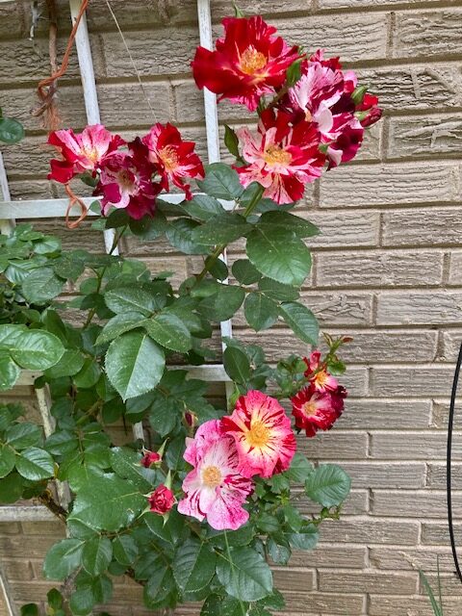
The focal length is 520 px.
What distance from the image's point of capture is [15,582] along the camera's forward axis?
1.46m

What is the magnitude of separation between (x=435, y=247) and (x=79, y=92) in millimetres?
777

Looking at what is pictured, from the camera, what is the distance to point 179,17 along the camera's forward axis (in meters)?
0.96

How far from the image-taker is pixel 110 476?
0.75 meters

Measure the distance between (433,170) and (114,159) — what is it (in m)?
0.64

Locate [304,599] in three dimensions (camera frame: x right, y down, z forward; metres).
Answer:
(0.20, 0.78, 1.40)

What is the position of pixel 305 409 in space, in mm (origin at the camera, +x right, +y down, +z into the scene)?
(137, 187, 955)

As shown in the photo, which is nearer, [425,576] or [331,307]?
[331,307]

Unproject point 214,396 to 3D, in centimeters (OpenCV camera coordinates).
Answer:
(-4, 20, 119)

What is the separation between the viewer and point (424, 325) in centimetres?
112

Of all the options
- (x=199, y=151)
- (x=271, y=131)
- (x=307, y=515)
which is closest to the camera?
(x=271, y=131)

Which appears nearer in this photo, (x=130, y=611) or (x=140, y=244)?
(x=140, y=244)

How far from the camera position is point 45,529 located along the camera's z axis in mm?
1382

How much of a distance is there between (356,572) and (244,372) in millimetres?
785

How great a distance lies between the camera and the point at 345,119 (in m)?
0.59

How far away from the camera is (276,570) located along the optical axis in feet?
4.44

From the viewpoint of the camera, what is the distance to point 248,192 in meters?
0.80

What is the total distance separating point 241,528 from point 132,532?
0.21m

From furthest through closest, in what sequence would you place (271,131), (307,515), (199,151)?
(307,515) > (199,151) > (271,131)

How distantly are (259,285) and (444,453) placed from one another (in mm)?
728

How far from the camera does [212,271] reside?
2.77 feet

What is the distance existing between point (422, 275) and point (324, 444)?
45 cm
